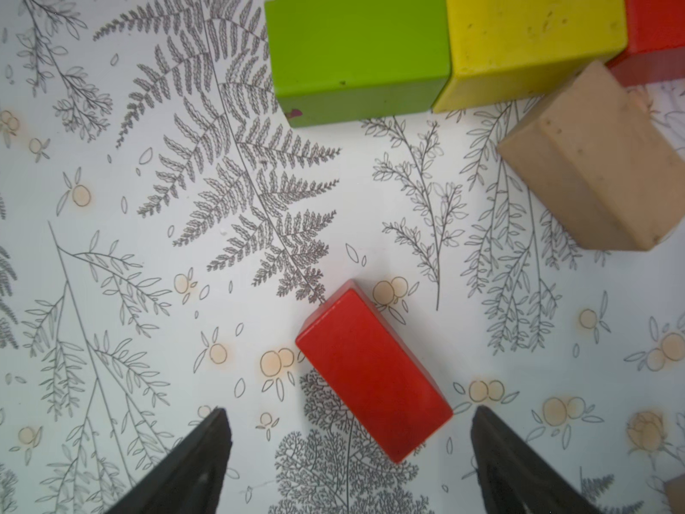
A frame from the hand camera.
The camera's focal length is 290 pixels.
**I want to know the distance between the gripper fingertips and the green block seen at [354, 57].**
Approx. 0.115 metres

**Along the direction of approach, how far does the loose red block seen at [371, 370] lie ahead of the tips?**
Approx. 0.016 metres

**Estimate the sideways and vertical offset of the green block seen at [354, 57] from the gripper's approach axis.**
Right by 0.001 metres / up by 0.101 metres

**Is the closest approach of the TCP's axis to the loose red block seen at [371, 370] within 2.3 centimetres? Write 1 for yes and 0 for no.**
1

